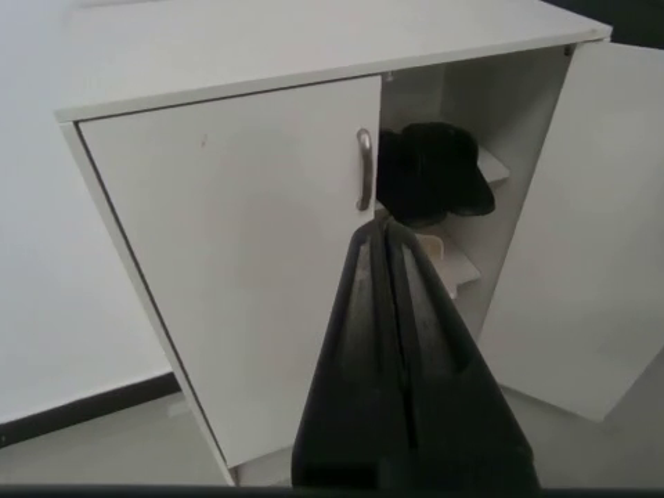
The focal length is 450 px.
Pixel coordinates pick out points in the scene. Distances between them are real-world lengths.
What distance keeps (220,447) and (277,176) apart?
18.65 inches

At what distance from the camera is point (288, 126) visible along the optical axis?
1.291 feet

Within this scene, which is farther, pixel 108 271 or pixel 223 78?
pixel 108 271

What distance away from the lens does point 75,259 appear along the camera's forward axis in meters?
0.739

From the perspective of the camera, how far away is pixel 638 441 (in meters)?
0.953

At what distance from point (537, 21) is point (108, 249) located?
684mm

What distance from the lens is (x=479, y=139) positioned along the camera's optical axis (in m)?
0.711

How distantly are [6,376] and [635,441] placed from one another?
1278mm

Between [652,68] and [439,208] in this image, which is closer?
[652,68]

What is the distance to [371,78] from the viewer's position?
394 millimetres

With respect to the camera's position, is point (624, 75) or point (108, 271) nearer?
point (624, 75)

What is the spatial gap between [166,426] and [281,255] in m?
0.672

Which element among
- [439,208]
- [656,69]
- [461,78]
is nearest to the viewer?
[656,69]

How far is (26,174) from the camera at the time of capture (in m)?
0.635

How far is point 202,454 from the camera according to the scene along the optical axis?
922 millimetres

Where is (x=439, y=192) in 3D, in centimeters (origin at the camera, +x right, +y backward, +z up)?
(14.2, -59.6, 7.4)

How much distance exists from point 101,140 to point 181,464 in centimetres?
78.0

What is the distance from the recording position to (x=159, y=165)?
0.371 m

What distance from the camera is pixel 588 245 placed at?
61.3 centimetres

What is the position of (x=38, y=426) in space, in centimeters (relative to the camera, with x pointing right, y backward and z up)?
(-59.9, -93.4, -36.3)

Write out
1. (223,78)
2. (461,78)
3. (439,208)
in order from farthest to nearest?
(461,78), (439,208), (223,78)

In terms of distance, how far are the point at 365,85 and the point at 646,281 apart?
0.494m

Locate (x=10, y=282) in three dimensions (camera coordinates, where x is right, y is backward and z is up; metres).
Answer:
(-0.507, -0.727, -0.054)
